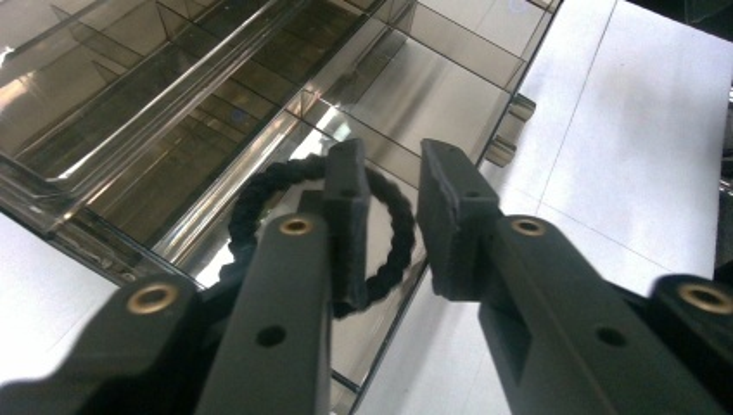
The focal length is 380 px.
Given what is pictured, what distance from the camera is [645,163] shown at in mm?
255

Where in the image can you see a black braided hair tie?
(260, 185)

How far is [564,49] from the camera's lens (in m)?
0.30

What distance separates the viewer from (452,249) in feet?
0.28

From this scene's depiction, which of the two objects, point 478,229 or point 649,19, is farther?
point 649,19

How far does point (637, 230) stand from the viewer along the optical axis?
0.753 ft

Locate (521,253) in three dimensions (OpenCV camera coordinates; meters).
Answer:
(0.029, 0.009, 0.071)

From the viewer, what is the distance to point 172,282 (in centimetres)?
6.4

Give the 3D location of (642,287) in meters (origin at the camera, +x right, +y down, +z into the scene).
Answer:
(0.157, 0.046, 0.212)

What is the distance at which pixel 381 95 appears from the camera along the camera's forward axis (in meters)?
0.25

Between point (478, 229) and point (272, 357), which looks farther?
point (478, 229)

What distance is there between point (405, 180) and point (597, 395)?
182 millimetres

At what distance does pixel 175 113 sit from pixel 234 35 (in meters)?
0.04

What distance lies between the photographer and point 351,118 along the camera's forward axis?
0.24 metres

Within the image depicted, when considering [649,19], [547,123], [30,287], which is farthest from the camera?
[649,19]

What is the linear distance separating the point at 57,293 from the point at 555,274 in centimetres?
20.9

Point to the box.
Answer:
(173, 111)

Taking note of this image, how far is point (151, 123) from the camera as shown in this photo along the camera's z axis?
0.333ft

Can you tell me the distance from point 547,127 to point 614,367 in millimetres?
243
